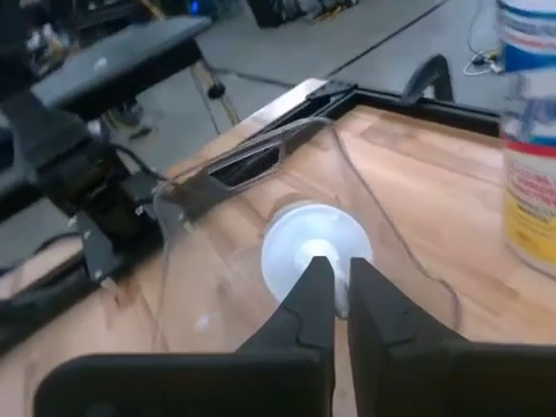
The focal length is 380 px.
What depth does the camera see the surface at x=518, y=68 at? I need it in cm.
That's 19 centimetres.
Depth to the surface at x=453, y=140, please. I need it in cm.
Maybe 41 centimetres.
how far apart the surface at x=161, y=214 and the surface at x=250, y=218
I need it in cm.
12 centimetres or so.
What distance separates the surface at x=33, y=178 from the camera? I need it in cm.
Close to 38 centimetres.
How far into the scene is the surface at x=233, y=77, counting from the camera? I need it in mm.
That's 3875 millimetres.
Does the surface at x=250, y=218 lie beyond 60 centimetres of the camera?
no
